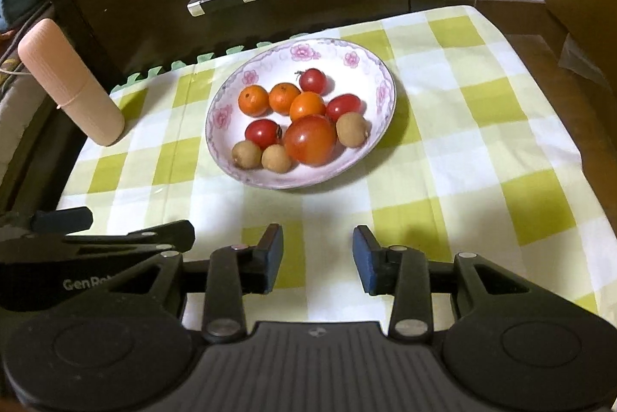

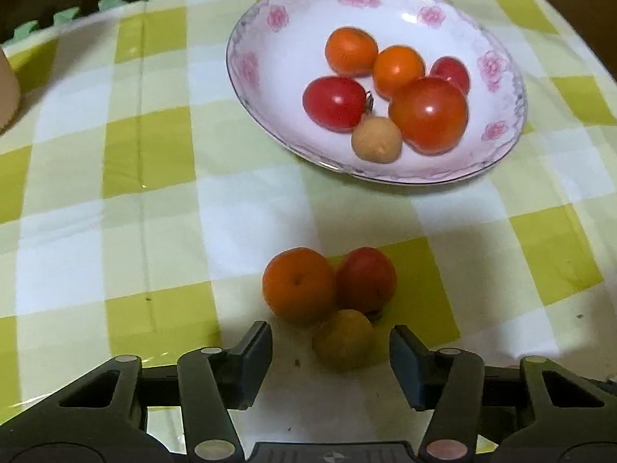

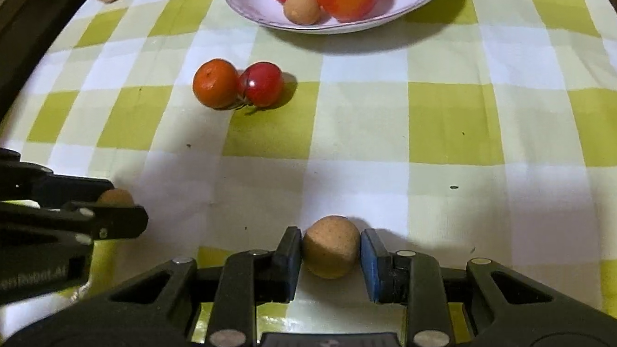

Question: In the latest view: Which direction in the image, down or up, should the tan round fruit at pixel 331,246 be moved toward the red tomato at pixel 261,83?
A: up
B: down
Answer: A

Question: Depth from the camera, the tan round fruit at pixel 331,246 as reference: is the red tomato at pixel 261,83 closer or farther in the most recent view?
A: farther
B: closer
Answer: A

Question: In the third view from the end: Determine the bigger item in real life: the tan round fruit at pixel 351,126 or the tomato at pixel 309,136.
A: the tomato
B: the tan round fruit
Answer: A

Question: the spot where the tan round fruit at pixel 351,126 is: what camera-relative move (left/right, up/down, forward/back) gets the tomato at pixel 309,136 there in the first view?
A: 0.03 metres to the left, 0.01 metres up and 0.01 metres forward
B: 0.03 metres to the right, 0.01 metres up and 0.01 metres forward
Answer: B

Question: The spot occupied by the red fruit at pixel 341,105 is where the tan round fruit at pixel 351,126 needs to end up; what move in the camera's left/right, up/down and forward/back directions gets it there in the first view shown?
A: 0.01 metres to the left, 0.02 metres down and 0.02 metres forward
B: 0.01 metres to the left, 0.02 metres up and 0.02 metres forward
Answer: B

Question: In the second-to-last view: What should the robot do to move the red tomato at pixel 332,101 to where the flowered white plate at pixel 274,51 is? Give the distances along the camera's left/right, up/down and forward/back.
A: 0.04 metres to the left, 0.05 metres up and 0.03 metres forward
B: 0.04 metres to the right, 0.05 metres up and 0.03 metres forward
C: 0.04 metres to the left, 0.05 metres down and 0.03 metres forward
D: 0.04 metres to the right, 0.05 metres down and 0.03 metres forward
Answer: A

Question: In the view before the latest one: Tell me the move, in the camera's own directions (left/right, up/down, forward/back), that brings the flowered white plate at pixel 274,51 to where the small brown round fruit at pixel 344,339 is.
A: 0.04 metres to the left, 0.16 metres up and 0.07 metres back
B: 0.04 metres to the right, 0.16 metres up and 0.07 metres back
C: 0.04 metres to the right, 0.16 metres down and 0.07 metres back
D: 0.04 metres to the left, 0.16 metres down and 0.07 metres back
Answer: C

